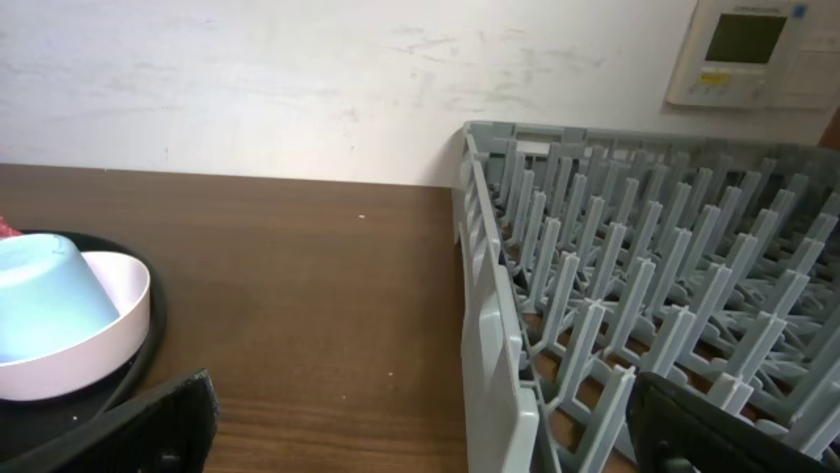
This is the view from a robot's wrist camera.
Q1. Poking the white bowl at pixel (45,376) so it moves toward the image's vertical centre line: left or right side?
[A] right [B] left
A1. [B] left

Q2. Would you disagree or agree with calling it a mistake to say the light-blue cup is left of the gripper from the camera's view?
[A] disagree [B] agree
A2. [A] disagree

Q3. Coming at the light-blue cup from the side nearest the gripper: is that from the right or left in the image?
[A] right [B] left
A3. [A] right

